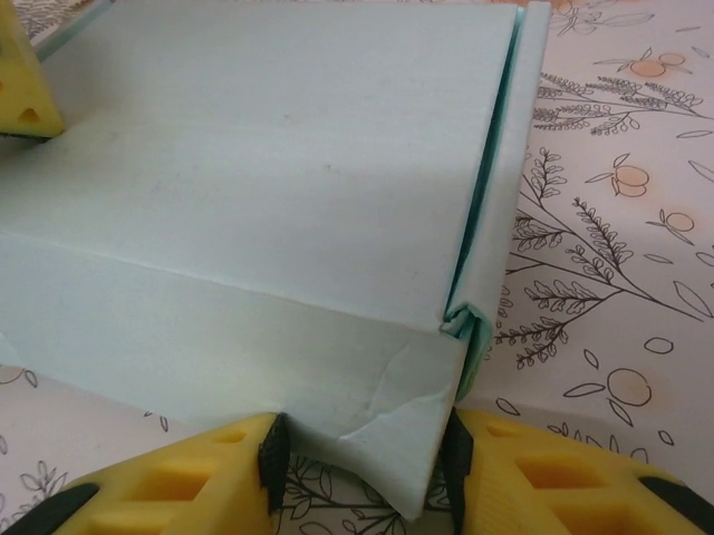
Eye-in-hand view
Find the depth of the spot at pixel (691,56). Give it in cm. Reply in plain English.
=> From the viewpoint of this photo, the spot at pixel (691,56) is 16.3cm away.
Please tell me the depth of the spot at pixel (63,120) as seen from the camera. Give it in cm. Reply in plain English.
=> The spot at pixel (63,120) has a depth from the camera of 11.3cm.
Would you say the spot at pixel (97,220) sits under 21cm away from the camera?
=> yes
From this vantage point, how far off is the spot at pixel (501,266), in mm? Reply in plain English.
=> From the viewpoint of this photo, the spot at pixel (501,266) is 72mm away.
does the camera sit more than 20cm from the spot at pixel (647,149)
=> no
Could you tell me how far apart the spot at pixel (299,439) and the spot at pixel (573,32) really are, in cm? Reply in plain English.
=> As the crow flies, the spot at pixel (299,439) to the spot at pixel (573,32) is 19.3cm.
